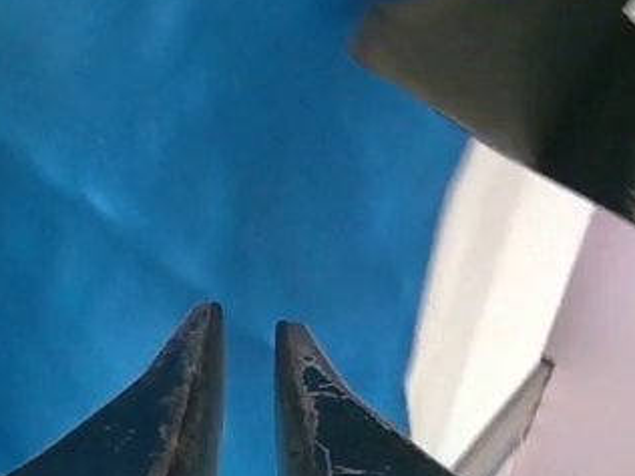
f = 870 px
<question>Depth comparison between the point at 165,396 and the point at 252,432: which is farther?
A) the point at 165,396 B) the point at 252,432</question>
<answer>B) the point at 252,432</answer>
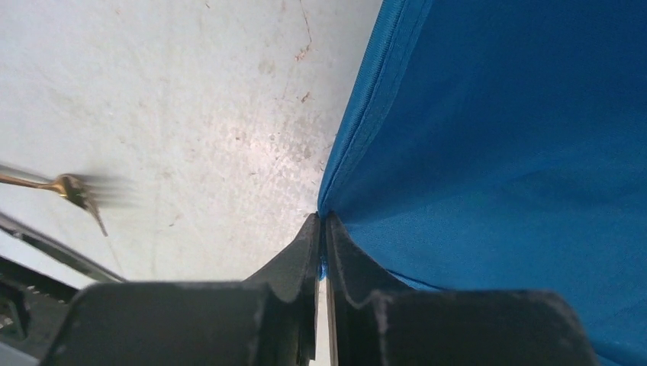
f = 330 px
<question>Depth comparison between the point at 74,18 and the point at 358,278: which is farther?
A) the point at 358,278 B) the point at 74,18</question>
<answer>B) the point at 74,18</answer>
